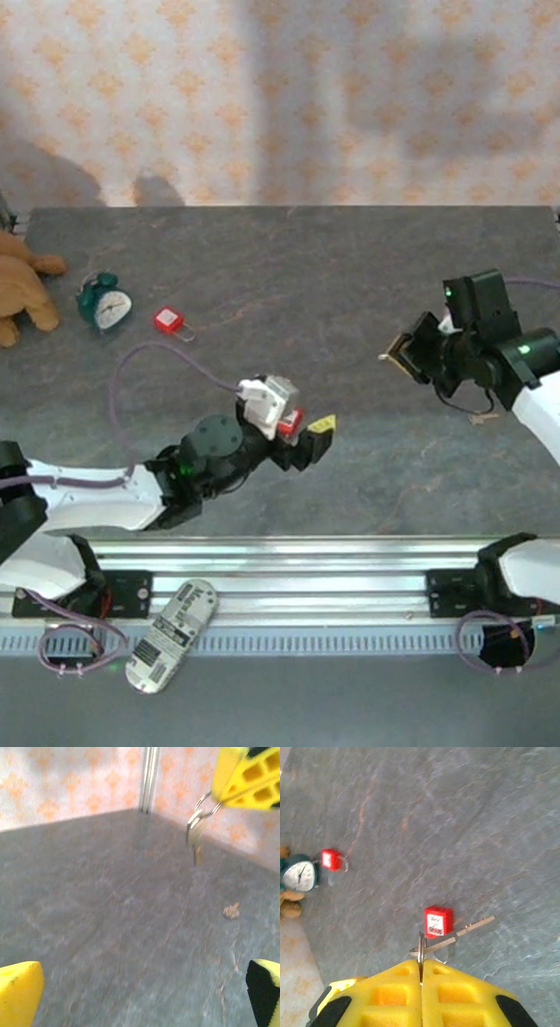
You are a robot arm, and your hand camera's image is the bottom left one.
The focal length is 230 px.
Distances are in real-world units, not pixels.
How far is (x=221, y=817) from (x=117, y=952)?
525 mm

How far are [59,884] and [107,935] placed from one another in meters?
0.145

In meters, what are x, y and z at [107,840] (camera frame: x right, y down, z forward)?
(-0.078, -0.114, 0.564)

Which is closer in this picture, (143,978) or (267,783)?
(267,783)

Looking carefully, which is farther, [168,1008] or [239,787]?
[168,1008]

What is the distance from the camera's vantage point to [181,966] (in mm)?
291

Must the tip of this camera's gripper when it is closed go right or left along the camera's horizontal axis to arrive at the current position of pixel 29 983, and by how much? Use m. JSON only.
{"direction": "left", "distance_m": 0.042}

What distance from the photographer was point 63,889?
38.8 cm

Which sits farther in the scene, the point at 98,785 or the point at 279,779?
the point at 98,785

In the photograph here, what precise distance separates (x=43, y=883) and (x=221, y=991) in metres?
0.319

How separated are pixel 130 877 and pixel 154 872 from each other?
2.20 inches

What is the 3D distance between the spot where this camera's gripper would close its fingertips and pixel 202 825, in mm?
125

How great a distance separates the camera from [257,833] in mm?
597

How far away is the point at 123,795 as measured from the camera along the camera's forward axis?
751 mm

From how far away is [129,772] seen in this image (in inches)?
28.47

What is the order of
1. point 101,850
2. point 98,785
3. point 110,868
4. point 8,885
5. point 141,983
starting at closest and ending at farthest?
point 141,983 < point 8,885 < point 110,868 < point 101,850 < point 98,785

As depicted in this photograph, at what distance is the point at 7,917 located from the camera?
0.322 metres

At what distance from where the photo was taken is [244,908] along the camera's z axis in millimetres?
407

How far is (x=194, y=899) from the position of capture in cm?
41.0

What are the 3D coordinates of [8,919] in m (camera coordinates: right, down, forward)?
(-0.184, 0.045, 0.320)

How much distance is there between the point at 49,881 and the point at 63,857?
91mm

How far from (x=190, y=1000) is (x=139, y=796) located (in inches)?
27.83

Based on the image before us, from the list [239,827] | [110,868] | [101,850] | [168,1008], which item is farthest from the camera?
[239,827]

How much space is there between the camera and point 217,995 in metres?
0.264

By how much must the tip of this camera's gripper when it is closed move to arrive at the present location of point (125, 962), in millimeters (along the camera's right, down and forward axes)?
(-20, 59, 193)

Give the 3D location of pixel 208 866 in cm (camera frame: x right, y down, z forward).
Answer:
(15.6, -4.7, 52.1)

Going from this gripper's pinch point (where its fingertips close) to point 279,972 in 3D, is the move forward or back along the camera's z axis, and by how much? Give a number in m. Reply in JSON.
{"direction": "back", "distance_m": 0.018}
